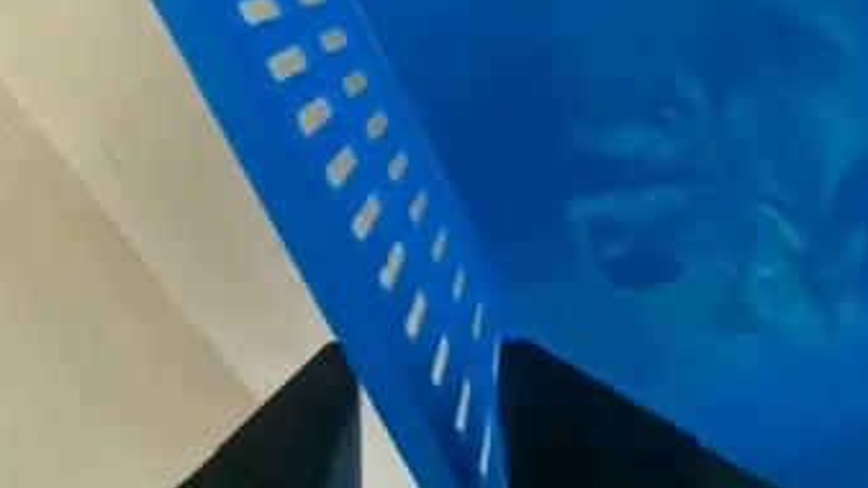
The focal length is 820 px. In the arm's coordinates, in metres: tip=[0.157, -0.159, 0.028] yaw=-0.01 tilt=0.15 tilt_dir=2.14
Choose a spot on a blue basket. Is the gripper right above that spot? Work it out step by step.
Blue basket: pixel (674, 60)
Going straight down, the gripper lands at: (418, 293)
Offset right in the image ≈ 0.041 m
Offset up in the image ≈ 0.042 m
Image right, in the arm's axes = (cos(yaw), sin(yaw)) = (cos(-0.01), sin(-0.01)) = (1.000, -0.010)
Image up, in the arm's axes = (-sin(yaw), cos(yaw)) = (0.010, 1.000)
Move = offset right × image right + offset up × image up = 0.041 × (1.000, -0.010) + 0.042 × (0.010, 1.000) = (0.041, 0.042) m
Goal = tip + move = (0.157, -0.159) + (0.041, 0.042) = (0.198, -0.117) m
Length of the move = √(0.041² + 0.042²) = 0.059 m
Lined up (within 0.02 m)? 0.059 ≥ 0.02, so no
